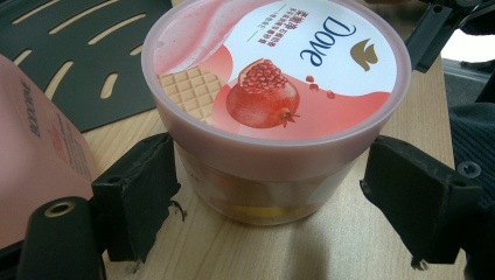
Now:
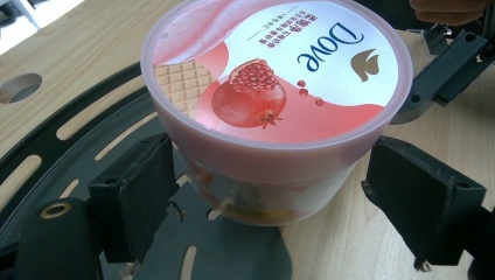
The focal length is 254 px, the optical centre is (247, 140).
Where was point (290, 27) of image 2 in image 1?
moved
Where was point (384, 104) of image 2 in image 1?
moved
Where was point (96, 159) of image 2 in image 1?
[11, 23]
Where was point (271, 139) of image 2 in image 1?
moved
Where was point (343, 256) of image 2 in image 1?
hidden
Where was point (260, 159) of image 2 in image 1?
moved
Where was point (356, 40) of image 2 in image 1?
moved
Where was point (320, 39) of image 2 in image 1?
moved
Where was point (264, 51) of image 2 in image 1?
moved
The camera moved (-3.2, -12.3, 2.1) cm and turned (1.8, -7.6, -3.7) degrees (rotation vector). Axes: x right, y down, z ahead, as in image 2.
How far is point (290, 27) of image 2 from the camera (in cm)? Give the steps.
Match in image 1: it moved, so can't triangulate
Depth by eye: about 8.7 cm
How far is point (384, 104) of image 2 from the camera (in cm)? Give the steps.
Match in image 1: it moved, so can't triangulate
Depth by eye: about 7.1 cm
